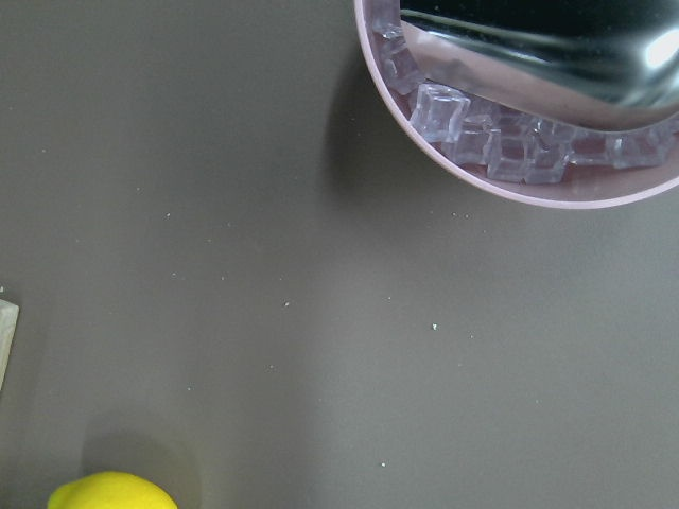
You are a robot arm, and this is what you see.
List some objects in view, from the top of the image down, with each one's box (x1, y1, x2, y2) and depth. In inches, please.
- pink bowl: [354, 0, 679, 209]; 9.9 in
- shiny metal cup: [400, 0, 679, 130]; 8.6 in
- clear plastic ice cube: [381, 37, 424, 95]; 9.9 in
- clear plastic ice cube: [411, 83, 470, 142]; 9.9 in
- clear plastic ice cube: [467, 95, 501, 124]; 10.0 in
- clear plastic ice cube: [495, 106, 538, 138]; 10.3 in
- clear plastic ice cube: [441, 115, 500, 165]; 10.3 in
- clear plastic ice cube: [535, 119, 577, 145]; 10.3 in
- clear plastic ice cube: [607, 123, 675, 169]; 9.8 in
- clear plastic ice cube: [570, 128, 611, 165]; 10.3 in
- clear plastic ice cube: [524, 133, 569, 185]; 10.5 in
- clear plastic ice cube: [487, 136, 532, 182]; 10.5 in
- white block: [0, 300, 19, 389]; 12.7 in

